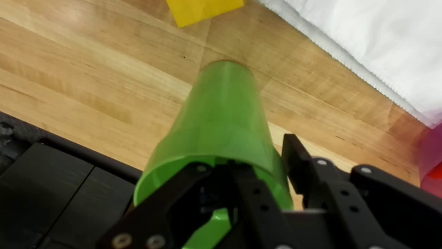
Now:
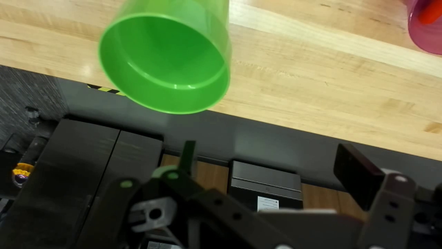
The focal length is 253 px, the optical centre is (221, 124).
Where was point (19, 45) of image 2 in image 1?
[22, 99]
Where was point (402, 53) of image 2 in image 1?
hidden
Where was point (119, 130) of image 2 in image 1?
[93, 166]
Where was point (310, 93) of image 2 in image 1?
hidden
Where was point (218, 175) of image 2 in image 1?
hidden
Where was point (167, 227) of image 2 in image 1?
on the gripper
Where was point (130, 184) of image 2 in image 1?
on the gripper
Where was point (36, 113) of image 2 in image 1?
[10, 131]
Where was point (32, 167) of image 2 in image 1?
out of view
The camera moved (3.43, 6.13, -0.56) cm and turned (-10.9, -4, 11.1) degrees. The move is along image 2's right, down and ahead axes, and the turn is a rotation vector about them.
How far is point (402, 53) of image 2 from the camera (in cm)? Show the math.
Match in image 1: hidden, so can't triangulate
Depth ≈ 30.7 cm
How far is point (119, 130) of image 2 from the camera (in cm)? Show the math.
Match in image 1: (93, 166)
Lens distortion: small
With the camera's turn undone = (93, 166) rotated by (10.9, 4, -11.1) degrees = (122, 138)
Shift in y = 138 − 130 = 8 px, too small to triangulate
Depth ≈ 231.6 cm
